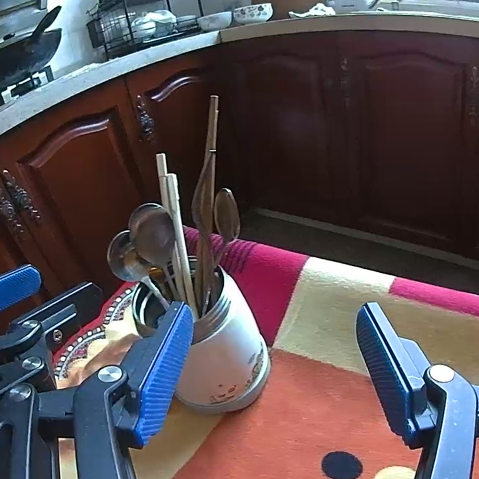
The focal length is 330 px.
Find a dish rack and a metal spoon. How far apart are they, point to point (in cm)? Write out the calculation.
Dish rack: pixel (111, 29), depth: about 106.5 cm
Metal spoon: pixel (153, 228), depth: about 25.2 cm
Offset in the image plane: about 98.7 cm
Depth offset = 106.5 - 25.2 = 81.3 cm
Distance = sqrt(offset in the image plane^2 + depth offset^2) = sqrt(98.7^2 + 81.3^2) = 127.9 cm
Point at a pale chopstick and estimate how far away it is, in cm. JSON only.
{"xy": [170, 178], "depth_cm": 27.6}
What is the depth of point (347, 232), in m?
1.201
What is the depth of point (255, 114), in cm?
108.7
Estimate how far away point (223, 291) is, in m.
0.238
